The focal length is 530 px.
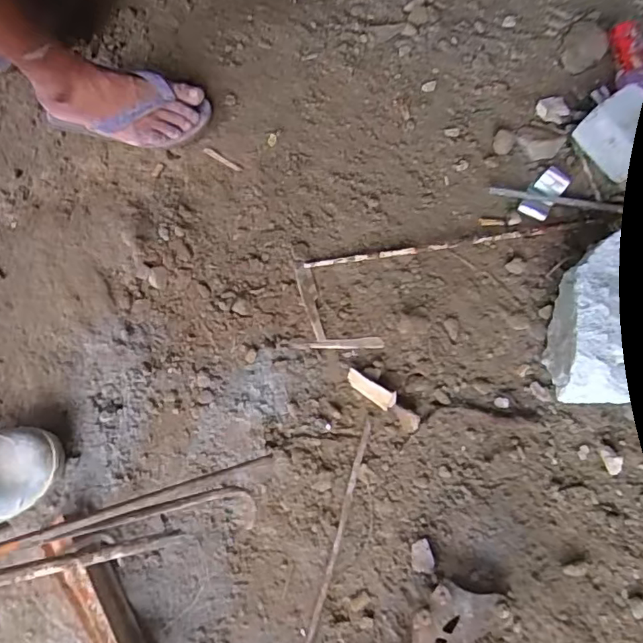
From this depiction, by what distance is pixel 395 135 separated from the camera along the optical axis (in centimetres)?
79.6

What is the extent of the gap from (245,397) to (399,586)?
0.28m

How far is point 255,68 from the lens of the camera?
0.87 m

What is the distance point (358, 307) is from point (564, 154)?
0.38 metres

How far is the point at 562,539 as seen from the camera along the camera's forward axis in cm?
58.3

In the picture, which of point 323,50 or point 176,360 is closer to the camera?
point 176,360

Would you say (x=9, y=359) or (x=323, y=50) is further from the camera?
(x=323, y=50)

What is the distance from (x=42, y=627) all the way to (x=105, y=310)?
1.203 ft

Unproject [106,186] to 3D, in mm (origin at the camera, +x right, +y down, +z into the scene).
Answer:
(-322, -201, 792)

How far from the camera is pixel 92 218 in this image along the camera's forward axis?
75.5 cm

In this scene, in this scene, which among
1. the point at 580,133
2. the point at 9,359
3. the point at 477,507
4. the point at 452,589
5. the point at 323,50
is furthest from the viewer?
the point at 323,50

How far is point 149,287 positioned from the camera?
0.71 meters

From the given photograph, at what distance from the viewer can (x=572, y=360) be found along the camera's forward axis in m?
0.59

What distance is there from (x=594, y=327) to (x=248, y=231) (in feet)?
1.50

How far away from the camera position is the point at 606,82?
2.677 ft

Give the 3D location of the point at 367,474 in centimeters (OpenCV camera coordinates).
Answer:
(5.4, 18.1, 62.6)

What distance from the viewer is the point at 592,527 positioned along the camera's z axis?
587 mm

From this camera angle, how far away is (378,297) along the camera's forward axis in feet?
2.31

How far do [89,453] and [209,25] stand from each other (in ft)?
2.36

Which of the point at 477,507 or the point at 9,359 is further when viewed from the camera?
the point at 9,359

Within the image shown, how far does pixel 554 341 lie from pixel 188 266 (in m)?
0.48

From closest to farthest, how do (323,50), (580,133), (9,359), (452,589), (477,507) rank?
1. (452,589)
2. (477,507)
3. (9,359)
4. (580,133)
5. (323,50)

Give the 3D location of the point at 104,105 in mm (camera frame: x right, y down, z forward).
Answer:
(-320, -318, 779)
